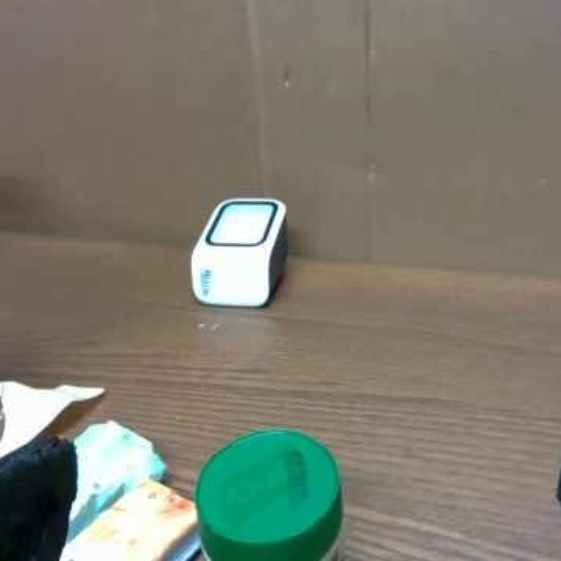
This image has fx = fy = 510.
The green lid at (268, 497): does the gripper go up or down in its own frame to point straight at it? down
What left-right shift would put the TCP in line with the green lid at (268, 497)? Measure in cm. left 2.3cm
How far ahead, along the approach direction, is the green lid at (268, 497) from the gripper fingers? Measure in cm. 8.9cm
